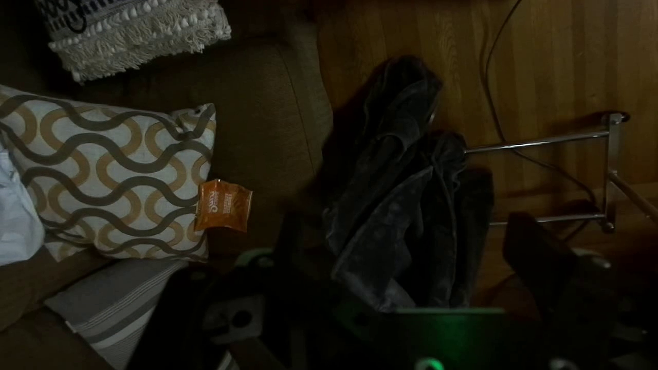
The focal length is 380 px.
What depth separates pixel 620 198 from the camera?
45.35 inches

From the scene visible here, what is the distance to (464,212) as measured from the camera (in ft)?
3.914

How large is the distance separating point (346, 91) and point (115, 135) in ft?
2.369

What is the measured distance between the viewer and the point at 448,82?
118.5 cm

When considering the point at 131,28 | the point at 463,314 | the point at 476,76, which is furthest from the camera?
the point at 476,76

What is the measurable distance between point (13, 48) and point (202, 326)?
111.2cm

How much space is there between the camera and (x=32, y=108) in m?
0.760

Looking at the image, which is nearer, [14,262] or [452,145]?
[14,262]

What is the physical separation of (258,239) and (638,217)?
116.3 centimetres

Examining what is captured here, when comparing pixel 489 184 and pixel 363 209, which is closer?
pixel 363 209

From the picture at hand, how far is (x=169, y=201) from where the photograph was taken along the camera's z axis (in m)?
0.883

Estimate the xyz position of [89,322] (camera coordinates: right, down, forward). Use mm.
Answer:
(-618, 346, 960)

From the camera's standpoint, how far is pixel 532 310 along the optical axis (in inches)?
55.51

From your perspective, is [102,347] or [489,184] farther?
[489,184]

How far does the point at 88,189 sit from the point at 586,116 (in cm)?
134.3

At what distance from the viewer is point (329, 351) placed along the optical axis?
0.084m

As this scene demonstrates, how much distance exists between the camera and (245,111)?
894 mm

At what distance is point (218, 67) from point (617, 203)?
45.67 inches

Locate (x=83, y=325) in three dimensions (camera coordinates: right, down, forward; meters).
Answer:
(-0.629, 0.351, 0.953)

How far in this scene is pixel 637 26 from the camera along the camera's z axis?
101.1 cm

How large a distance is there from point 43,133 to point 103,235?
0.832 feet

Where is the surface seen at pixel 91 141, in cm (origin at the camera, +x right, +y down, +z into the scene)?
(-50.6, -9.7, 79.6)

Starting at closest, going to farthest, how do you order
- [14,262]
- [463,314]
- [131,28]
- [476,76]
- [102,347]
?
[463,314], [131,28], [14,262], [102,347], [476,76]
